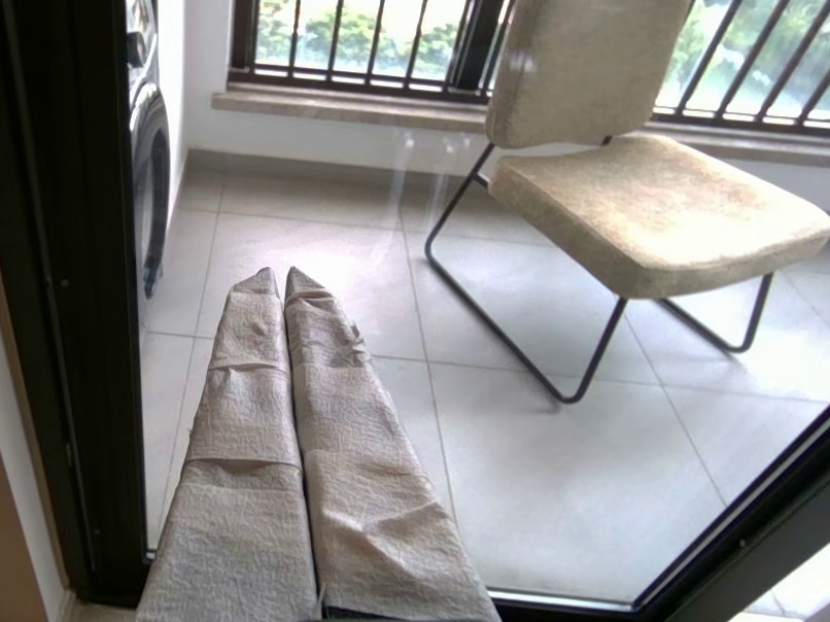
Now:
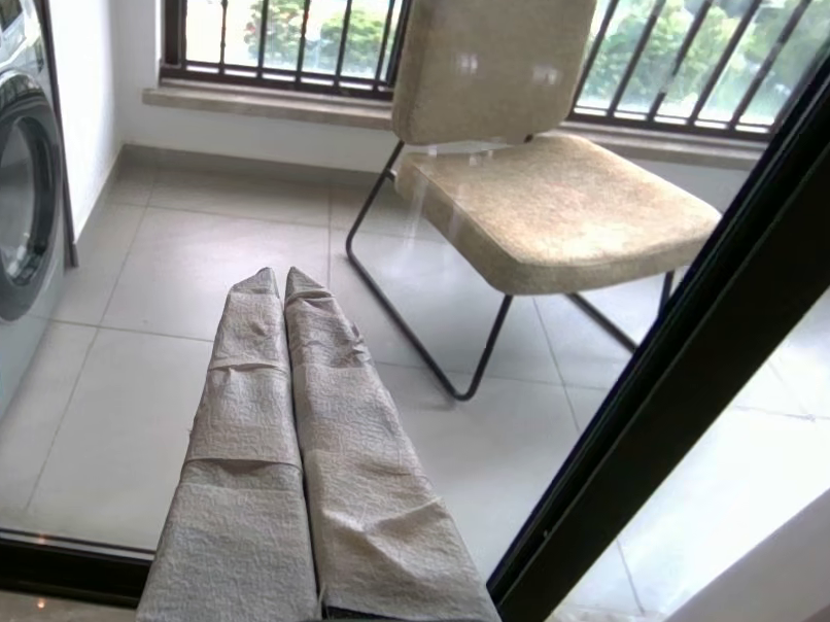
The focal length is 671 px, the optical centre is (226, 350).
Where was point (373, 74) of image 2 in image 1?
[443, 76]
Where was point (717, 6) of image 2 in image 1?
[793, 3]
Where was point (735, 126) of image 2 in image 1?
[803, 122]
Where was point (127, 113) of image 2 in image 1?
[194, 118]
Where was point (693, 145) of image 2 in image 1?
[761, 142]
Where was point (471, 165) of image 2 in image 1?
[564, 167]
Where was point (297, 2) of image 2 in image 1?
[370, 5]
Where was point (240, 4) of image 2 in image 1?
[312, 8]
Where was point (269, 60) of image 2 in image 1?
[339, 62]
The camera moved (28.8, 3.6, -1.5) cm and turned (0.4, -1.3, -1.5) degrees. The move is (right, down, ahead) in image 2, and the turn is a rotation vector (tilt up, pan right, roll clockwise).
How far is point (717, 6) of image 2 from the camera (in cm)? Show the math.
Match in image 1: (793, 3)
Lens distortion: too large to triangulate
Depth ≈ 182.4 cm
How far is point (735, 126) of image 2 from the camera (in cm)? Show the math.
Match in image 1: (803, 122)
Lens distortion: too large to triangulate
Depth ≈ 204.3 cm
